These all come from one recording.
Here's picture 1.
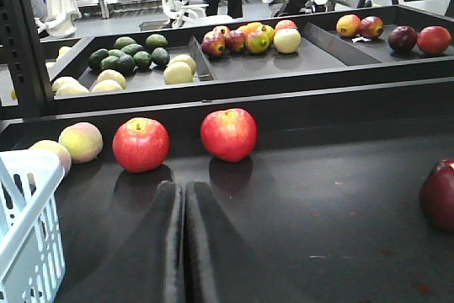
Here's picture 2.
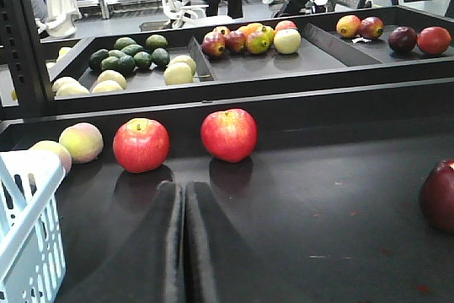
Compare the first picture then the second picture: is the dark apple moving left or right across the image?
left
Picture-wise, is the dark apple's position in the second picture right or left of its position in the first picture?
left
